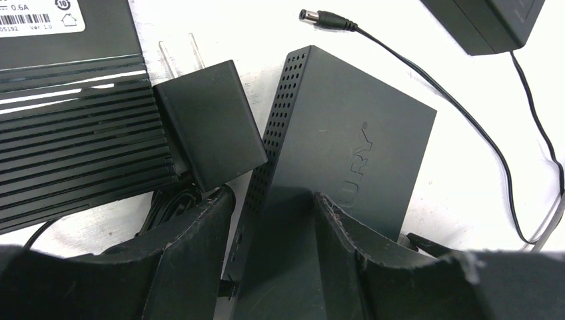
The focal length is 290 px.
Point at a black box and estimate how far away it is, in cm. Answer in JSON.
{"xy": [348, 129], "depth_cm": 15.5}
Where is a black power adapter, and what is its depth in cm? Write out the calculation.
Position in the image: (210, 127)
Edges: (190, 73), (228, 180)
Size in the image = √((228 - 190)² + (180 - 73)²) = 114 px
True size ≈ 4.8 cm
Depth = focal length × true size / size in the image = 290 × 4.8 / 114 = 12.2 cm
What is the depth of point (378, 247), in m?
0.077
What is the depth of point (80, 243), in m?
0.130
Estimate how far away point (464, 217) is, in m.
0.259
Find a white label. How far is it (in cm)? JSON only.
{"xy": [30, 17], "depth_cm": 9.3}
